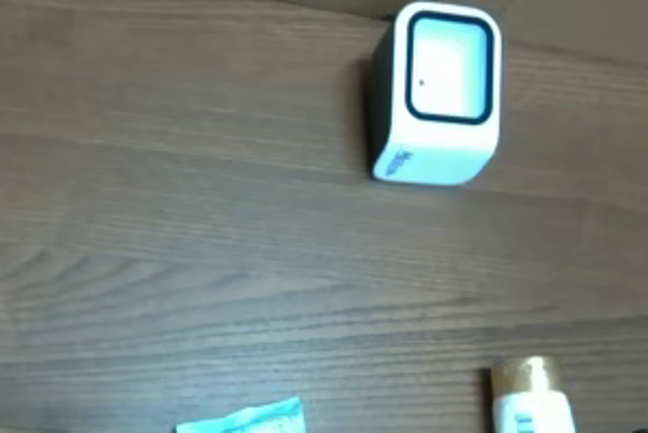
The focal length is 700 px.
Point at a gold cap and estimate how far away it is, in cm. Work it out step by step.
Position in the image: (526, 373)
Opposite edges: (491, 379), (555, 371)
Size in pixels = √((555 − 491)² + (379 − 371)²) = 64 px
True size ≈ 4.5 cm
Distance from the camera = focal length × true size / size in pixels = 700 × 4.5 / 64 = 49.2 cm
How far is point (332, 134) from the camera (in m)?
0.581
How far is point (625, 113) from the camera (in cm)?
65.7
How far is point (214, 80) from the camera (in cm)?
57.7
